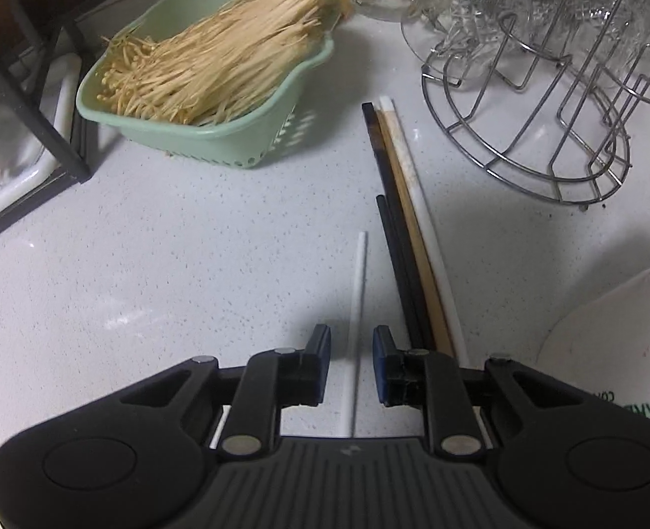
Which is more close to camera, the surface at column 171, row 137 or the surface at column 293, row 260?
the surface at column 171, row 137
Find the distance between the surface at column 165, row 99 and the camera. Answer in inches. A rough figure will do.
approximately 7 inches
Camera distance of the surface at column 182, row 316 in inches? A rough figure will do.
approximately 7 inches
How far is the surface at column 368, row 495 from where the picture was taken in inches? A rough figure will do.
approximately 2 inches
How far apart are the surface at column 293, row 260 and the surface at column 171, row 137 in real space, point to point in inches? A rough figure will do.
approximately 3 inches
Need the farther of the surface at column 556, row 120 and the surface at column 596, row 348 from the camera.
the surface at column 556, row 120
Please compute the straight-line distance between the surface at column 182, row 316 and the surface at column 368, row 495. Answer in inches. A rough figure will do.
approximately 6 inches
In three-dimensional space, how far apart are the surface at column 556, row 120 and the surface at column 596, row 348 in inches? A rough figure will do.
approximately 7 inches
